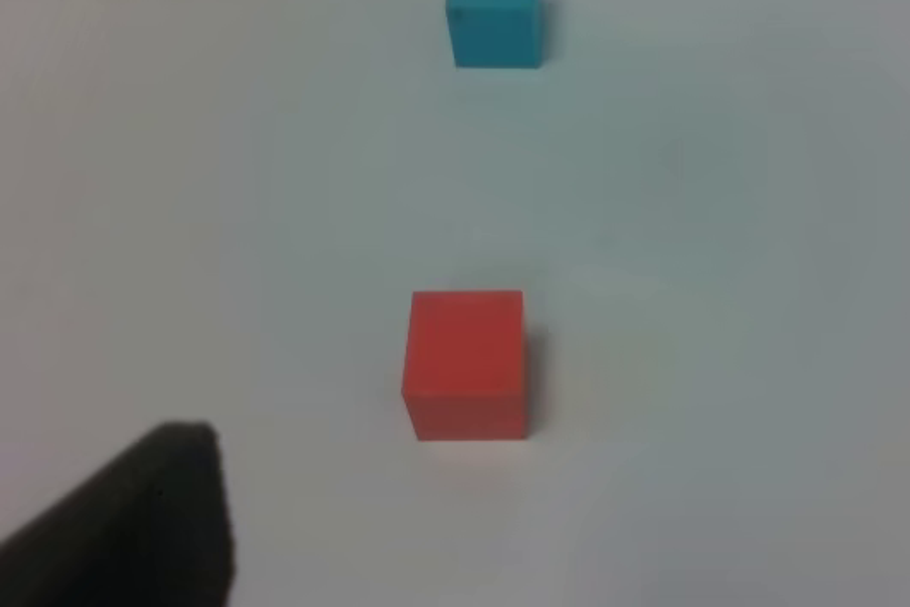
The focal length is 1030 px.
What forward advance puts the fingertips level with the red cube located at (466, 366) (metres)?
0.198 m
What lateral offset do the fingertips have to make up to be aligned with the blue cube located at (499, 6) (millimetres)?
23 mm to the left
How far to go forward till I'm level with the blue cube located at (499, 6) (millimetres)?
351 mm
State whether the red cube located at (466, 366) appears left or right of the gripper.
left
